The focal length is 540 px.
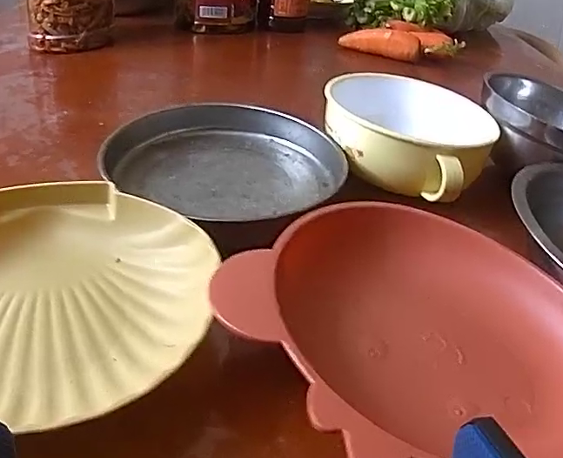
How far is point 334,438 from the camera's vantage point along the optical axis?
182mm

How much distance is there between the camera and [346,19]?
2.202ft

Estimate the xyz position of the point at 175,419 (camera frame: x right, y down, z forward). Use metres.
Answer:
(-0.038, 0.068, 0.181)

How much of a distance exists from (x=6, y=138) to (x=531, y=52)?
2.533 feet

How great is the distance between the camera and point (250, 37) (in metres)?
0.591

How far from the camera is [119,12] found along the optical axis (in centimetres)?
63.3

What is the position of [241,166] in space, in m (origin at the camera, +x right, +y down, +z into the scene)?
(-0.024, -0.039, 0.330)

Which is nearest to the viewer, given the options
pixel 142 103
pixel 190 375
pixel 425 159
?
pixel 190 375

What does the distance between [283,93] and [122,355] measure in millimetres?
310

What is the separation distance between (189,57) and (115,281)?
340 mm

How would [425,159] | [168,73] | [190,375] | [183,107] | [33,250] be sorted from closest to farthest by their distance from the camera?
1. [190,375]
2. [33,250]
3. [425,159]
4. [183,107]
5. [168,73]

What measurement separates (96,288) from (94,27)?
1.281ft

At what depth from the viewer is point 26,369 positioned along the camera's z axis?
18.2 cm

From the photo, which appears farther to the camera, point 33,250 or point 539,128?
point 539,128

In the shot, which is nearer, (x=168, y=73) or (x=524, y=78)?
(x=524, y=78)

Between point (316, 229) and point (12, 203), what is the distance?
0.487 ft

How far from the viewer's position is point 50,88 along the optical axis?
0.423m

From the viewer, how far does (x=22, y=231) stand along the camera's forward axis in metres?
0.241

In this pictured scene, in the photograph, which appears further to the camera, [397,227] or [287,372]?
[397,227]

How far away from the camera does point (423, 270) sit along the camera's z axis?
0.251m

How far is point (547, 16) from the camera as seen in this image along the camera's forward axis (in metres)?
1.416

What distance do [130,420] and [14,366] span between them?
5.2 cm

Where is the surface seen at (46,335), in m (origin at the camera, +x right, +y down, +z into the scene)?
(-0.094, 0.042, 0.197)
